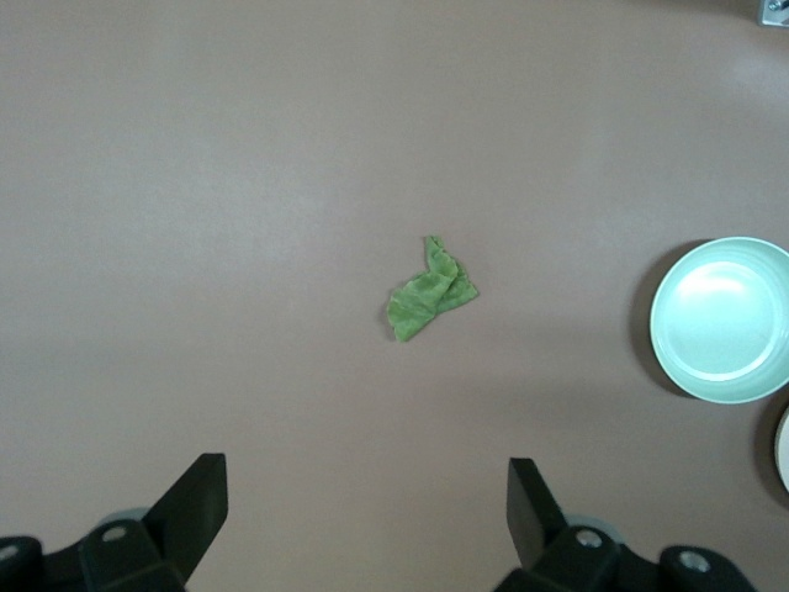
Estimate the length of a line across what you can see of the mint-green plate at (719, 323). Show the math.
True span ≈ 19.6 cm
Opposite edges: (719, 239), (719, 402)
Span in the image = 402 - 239 = 163 px
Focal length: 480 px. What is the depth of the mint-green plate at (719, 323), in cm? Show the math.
Distance = focal length * true span / span in the image = 480 * 19.6 / 163 = 57.7 cm
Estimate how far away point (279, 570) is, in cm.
60.9
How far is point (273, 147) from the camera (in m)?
0.570
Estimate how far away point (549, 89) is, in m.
0.566
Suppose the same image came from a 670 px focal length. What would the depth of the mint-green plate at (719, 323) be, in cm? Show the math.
Distance = focal length * true span / span in the image = 670 * 19.6 / 163 = 80.6 cm
